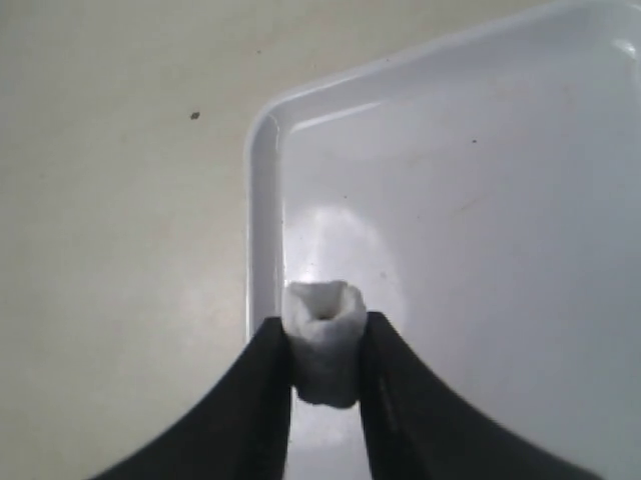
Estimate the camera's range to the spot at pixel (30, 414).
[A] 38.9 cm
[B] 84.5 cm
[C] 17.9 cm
A
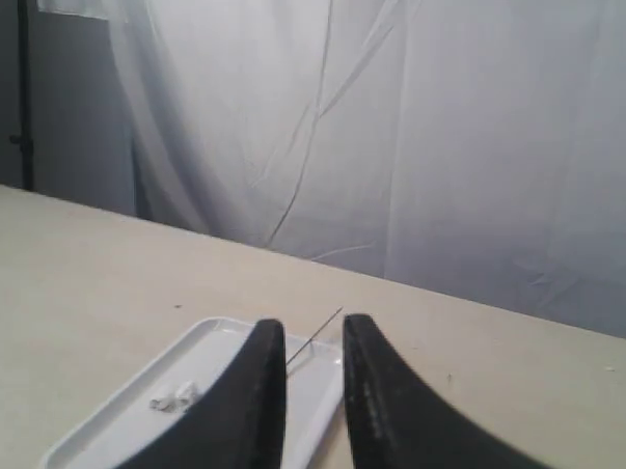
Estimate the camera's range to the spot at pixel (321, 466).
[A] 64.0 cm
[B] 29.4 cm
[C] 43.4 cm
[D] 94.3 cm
C
